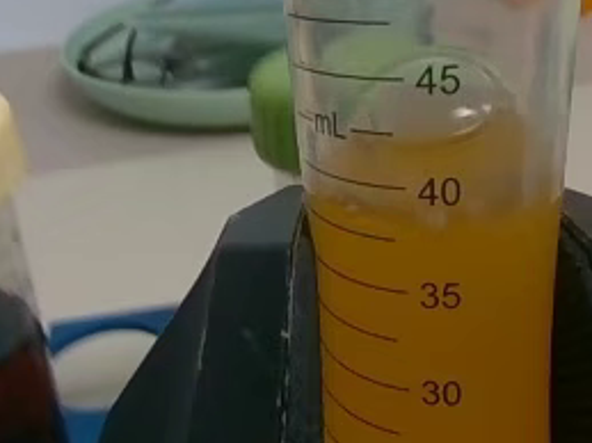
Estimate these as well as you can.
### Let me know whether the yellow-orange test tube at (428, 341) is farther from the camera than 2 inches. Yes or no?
yes

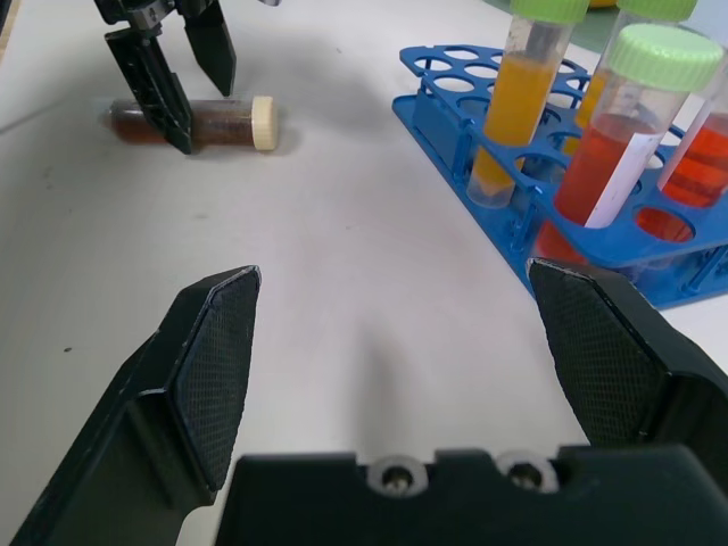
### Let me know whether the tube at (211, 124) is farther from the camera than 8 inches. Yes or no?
yes

